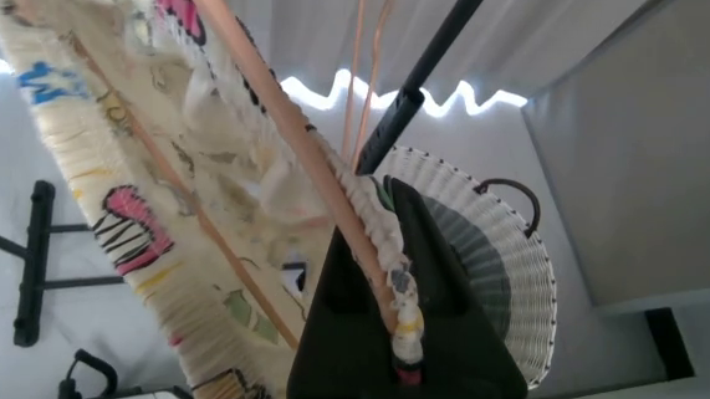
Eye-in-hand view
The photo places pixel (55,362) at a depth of 0.887 m.
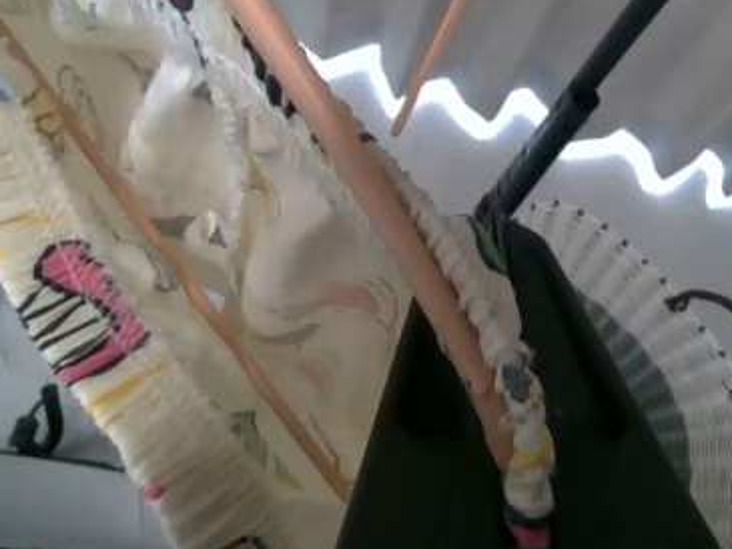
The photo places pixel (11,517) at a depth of 0.785 m.
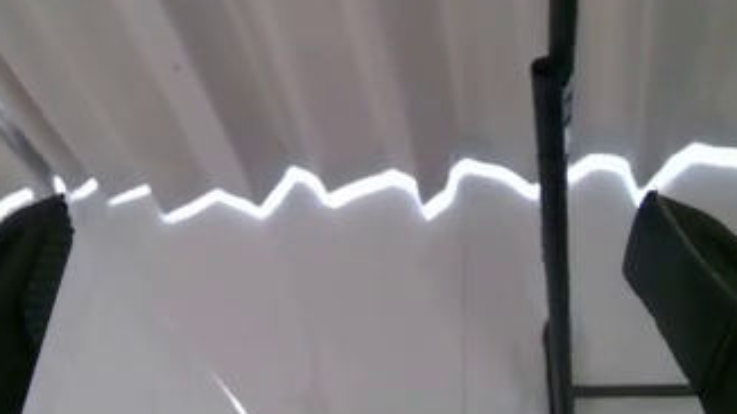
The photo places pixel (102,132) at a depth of 1.353 m.
